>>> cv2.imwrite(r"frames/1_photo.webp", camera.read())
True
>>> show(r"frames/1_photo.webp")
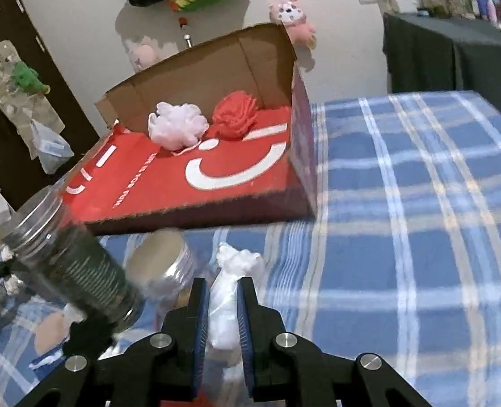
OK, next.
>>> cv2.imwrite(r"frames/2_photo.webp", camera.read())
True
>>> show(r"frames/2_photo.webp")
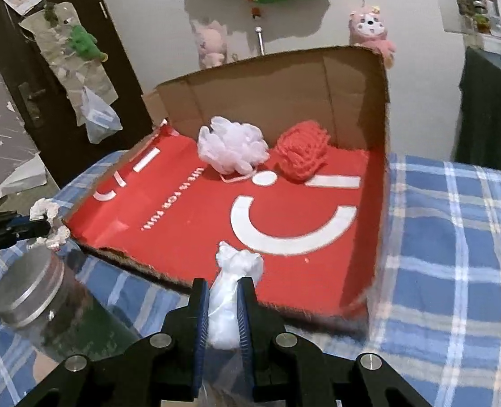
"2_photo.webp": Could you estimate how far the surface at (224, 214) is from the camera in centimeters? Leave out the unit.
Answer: 31.1
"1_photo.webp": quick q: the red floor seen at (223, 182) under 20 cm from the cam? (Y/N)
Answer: N.
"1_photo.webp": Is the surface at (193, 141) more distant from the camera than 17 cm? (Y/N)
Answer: Y.
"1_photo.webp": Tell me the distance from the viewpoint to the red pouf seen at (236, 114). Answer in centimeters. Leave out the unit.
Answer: 36.6
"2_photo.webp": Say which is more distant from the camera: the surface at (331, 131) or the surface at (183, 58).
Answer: surface at (183, 58)
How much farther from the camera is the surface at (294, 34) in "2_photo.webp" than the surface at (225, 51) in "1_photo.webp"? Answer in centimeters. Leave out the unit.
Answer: 68.0
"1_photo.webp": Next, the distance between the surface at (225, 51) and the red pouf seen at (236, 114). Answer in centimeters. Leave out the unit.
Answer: 11.0
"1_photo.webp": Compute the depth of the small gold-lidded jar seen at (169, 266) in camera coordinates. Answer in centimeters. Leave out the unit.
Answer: 13.1
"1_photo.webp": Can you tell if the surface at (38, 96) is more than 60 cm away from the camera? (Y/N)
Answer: Y.
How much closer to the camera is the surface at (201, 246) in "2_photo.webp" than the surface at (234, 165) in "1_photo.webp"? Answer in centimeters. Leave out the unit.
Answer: 5.5
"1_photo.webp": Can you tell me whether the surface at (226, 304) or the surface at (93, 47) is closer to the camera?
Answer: surface at (226, 304)
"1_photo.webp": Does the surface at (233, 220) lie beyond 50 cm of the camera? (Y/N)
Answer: N.
